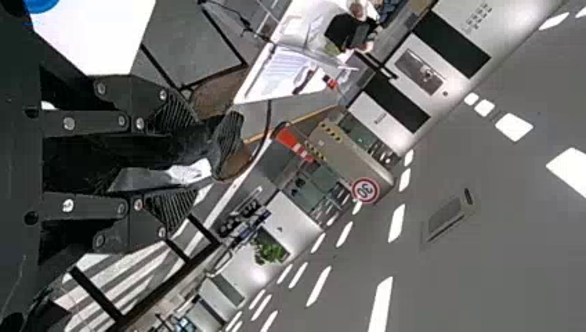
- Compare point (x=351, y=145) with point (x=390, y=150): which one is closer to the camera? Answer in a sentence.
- Out of point (x=351, y=145) and point (x=390, y=150), closest to the camera is point (x=351, y=145).
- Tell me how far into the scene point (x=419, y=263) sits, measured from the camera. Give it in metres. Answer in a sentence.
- Measured from the camera, point (x=419, y=263) is 3.63m away.
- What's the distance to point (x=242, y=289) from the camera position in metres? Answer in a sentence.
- The camera sees point (x=242, y=289) at a depth of 9.84m.
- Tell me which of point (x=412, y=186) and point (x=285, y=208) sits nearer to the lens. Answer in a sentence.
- Of point (x=285, y=208) and point (x=412, y=186), the one nearer the lens is point (x=412, y=186).
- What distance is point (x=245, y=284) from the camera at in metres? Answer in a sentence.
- Point (x=245, y=284) has a depth from the camera of 9.85m.
